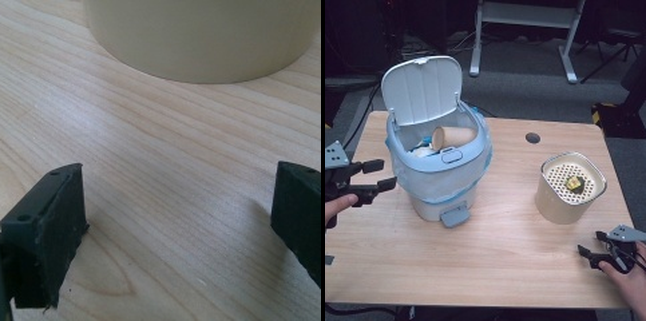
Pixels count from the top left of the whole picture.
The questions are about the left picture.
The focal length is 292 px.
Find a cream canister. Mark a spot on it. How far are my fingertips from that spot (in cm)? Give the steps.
Where the fingertips would meet: pixel (177, 177), depth ≈ 11.2 cm
Cream canister: pixel (206, 34), depth ≈ 11.7 cm
Forward = object depth − fingertip depth = 11.7 − 11.2 = 0.5 cm
Right of the fingertips ≈ 1.2 cm
Down from the fingertips ≈ -5.7 cm
Total distance = √(forward² + right² + down²) = √(0.5² + 1.2² + (-5.7)²) = 5.8 cm
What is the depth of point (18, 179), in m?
0.11
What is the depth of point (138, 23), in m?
0.12
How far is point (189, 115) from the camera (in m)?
0.13
